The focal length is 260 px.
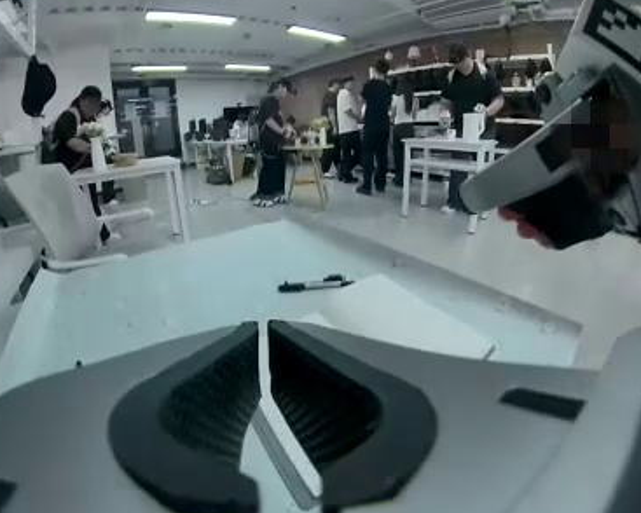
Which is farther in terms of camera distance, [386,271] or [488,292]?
[386,271]

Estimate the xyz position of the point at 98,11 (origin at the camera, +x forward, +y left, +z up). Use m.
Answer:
(1.663, 2.829, 3.130)

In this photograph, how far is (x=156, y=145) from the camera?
4.097 meters

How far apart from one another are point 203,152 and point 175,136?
2.178ft

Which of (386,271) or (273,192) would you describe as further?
(273,192)

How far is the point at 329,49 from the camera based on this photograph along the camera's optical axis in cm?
437.6

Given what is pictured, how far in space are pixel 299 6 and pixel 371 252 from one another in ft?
14.259

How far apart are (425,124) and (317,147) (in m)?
2.438

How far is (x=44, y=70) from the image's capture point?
547mm

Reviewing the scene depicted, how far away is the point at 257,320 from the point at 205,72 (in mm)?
5568

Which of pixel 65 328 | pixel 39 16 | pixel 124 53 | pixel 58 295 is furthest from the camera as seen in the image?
pixel 124 53

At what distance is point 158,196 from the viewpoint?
3464mm

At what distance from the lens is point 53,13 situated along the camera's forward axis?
4.140 ft

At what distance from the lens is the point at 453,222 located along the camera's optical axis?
2646 millimetres

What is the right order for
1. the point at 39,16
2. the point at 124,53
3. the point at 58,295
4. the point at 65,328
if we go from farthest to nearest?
the point at 124,53, the point at 39,16, the point at 58,295, the point at 65,328

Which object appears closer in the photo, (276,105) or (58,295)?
(58,295)

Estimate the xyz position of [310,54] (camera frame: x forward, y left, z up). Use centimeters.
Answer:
(453.9, 3.8, 420.7)

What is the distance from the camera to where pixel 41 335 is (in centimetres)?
28.6

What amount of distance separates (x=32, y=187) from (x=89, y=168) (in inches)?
47.42

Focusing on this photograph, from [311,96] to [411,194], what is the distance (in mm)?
3150

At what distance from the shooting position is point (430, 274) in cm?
49.3

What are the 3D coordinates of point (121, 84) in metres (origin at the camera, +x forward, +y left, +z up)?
(3.217, 3.599, 3.043)

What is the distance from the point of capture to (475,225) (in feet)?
8.359
